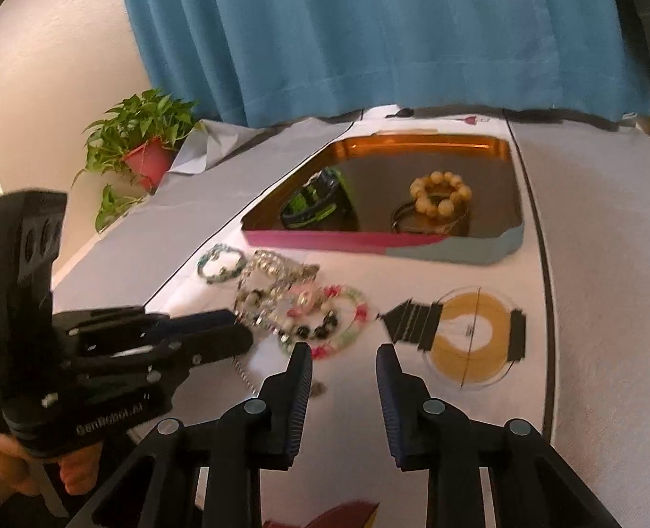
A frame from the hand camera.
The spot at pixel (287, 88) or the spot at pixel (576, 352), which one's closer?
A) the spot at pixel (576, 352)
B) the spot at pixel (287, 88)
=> A
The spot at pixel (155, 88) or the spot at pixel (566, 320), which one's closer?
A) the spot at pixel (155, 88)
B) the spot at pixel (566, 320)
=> B
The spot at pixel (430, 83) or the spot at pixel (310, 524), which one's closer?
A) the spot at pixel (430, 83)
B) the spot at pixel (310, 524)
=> B
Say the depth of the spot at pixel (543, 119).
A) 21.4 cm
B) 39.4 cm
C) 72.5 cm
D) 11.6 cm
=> B
